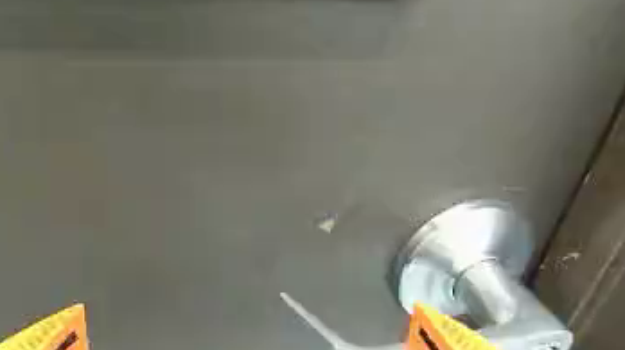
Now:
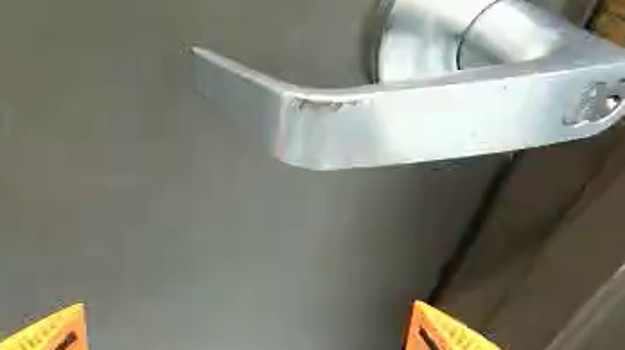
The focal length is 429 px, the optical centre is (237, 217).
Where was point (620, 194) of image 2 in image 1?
hidden
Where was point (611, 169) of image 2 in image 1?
hidden
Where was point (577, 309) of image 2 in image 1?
out of view
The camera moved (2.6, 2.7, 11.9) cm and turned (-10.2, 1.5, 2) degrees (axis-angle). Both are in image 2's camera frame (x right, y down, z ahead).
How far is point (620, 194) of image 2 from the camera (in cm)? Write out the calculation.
Same point in image 1: hidden, so can't triangulate
Depth by eye ≈ 18.3 cm
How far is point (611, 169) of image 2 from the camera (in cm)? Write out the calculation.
Same point in image 1: hidden, so can't triangulate
Depth by eye ≈ 18.5 cm
